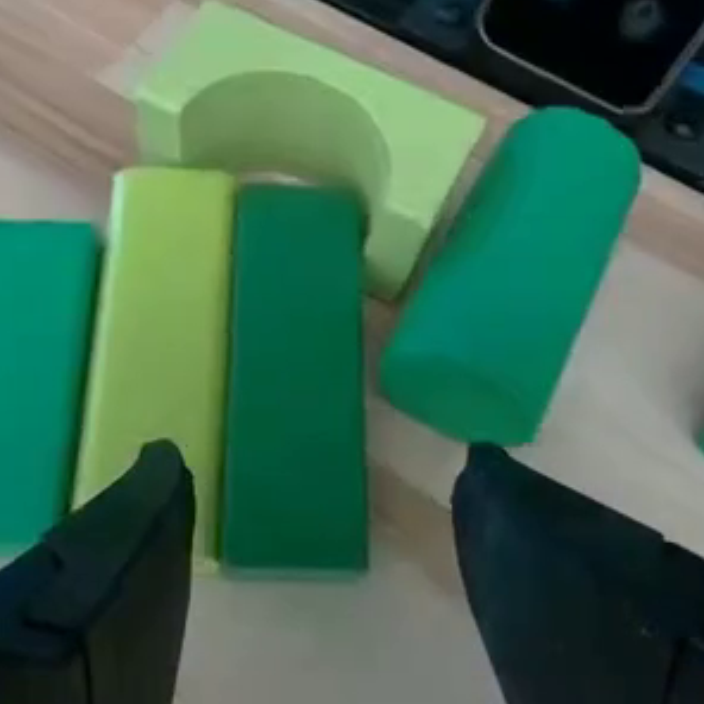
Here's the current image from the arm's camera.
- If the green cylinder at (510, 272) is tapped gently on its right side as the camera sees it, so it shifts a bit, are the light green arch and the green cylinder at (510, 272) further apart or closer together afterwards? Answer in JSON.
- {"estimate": "closer together"}
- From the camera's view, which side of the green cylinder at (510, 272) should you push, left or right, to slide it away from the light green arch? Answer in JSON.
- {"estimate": "left"}
